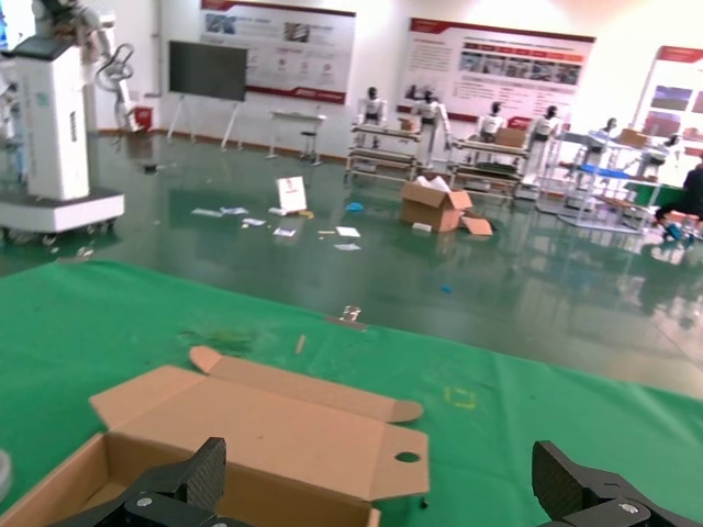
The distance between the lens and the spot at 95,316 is 0.64 metres.
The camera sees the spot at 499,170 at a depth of 6.61 metres.
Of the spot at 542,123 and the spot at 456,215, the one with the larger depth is the spot at 542,123.
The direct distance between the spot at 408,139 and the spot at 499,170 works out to 1.48 metres.
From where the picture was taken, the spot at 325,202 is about 5.03 metres away.
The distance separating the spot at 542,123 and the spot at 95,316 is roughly 7.07 metres.
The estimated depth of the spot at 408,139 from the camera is 6.59 metres.
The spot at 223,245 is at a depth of 3.33 metres.
